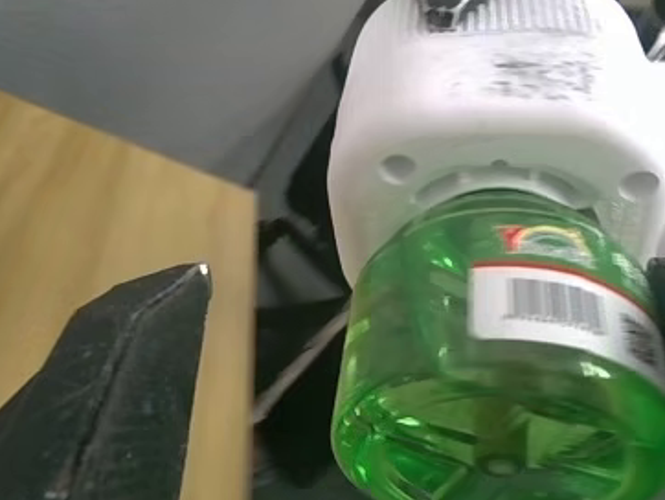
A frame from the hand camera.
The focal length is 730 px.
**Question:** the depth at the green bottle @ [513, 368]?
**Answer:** 3.2 inches

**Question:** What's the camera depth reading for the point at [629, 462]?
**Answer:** 3.5 inches

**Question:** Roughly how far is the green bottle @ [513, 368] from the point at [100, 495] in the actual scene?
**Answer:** 1.7 inches

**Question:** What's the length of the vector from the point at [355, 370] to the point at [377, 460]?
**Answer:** 0.6 inches

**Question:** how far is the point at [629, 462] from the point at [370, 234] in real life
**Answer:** 2.0 inches

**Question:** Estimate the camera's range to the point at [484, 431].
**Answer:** 3.5 inches

